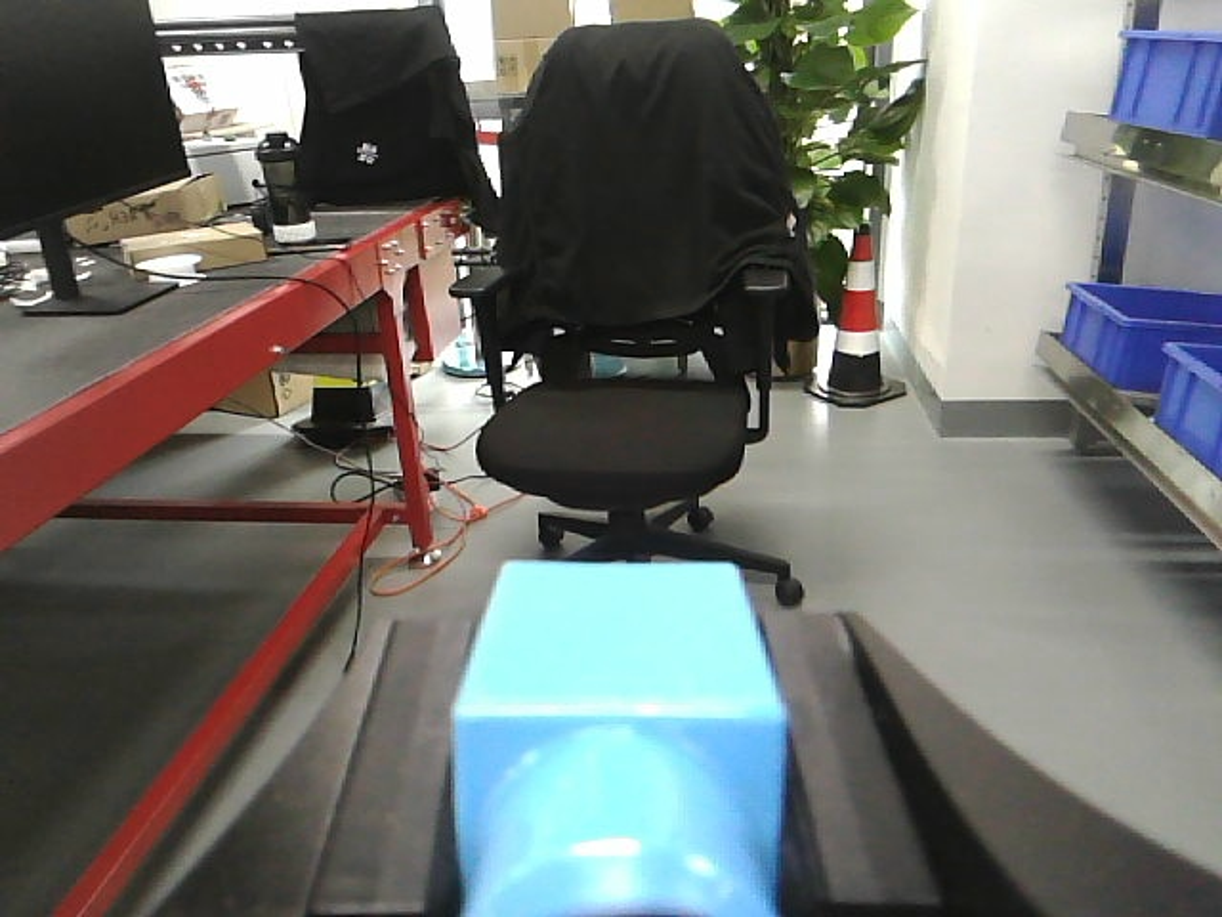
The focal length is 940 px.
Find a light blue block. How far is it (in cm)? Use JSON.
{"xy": [621, 698], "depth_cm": 8.1}
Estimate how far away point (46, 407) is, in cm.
106.6
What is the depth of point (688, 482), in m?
1.585
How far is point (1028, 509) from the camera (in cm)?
221.7
